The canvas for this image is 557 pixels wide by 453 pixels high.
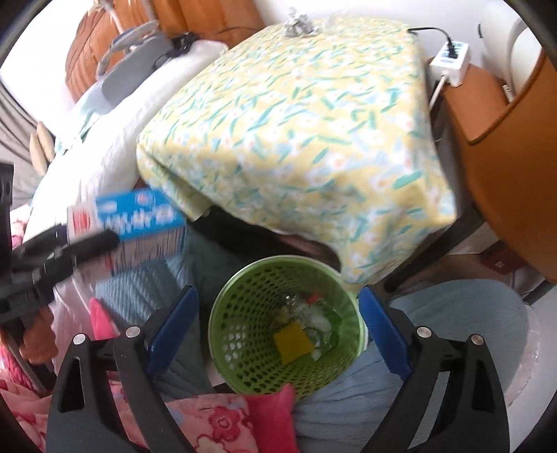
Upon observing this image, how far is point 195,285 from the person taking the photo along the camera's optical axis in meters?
0.32

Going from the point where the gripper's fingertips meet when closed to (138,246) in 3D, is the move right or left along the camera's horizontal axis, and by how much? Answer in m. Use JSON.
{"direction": "left", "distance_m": 0.109}

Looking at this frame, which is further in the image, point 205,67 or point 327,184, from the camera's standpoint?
point 205,67

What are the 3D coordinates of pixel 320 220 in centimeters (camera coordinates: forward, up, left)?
(24.6, 1.1, -4.9)

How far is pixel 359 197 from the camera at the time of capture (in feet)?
0.53

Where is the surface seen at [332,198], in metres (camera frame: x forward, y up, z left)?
(0.186, 0.027, -0.049)

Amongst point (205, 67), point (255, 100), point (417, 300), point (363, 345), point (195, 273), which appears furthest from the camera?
point (205, 67)

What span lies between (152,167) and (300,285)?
404 millimetres

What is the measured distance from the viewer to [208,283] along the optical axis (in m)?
0.35

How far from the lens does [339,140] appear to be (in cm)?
15.2

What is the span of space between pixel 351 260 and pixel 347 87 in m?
0.19

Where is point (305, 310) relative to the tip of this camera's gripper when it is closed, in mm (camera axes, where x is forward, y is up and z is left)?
(403, -177, -70)

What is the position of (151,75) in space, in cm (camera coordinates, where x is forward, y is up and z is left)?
(33.6, 35.6, 29.3)

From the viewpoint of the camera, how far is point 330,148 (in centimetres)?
15.4

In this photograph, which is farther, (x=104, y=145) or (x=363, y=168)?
(x=104, y=145)

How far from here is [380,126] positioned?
14.6cm

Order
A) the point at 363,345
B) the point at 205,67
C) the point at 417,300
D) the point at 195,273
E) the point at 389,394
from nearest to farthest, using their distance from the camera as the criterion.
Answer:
1. the point at 389,394
2. the point at 417,300
3. the point at 363,345
4. the point at 195,273
5. the point at 205,67

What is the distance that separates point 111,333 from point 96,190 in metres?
0.23

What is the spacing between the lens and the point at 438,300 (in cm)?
15.0

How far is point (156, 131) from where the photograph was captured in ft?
0.87

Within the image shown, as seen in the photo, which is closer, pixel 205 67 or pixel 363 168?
pixel 363 168

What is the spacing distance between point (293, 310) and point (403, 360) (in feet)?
1.66

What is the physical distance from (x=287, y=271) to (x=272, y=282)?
59mm

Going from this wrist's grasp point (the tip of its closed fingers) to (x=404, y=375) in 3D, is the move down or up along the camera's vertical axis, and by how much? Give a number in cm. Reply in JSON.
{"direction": "down", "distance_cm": 1.9}

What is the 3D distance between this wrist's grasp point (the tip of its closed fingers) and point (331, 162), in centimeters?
10.0

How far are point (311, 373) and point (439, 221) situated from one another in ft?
1.43

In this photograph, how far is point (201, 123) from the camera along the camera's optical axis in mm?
223
